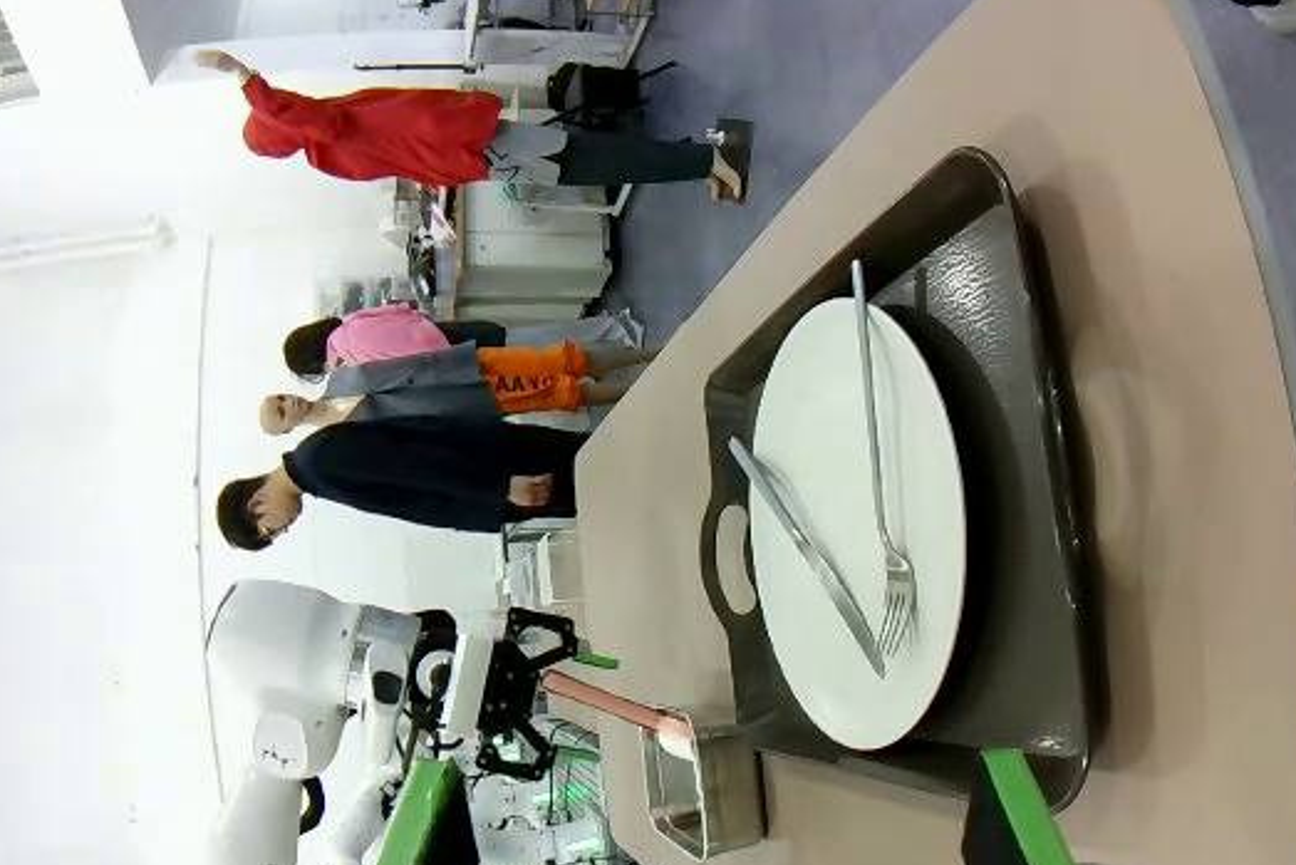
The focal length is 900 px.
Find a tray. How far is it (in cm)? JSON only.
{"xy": [950, 259], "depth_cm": 42.8}
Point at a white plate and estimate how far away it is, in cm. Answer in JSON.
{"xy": [814, 400], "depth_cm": 54.3}
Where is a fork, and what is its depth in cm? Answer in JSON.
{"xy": [900, 576], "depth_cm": 47.1}
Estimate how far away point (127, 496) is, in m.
4.231
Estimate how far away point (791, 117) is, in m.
2.301
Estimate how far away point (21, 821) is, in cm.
361.5
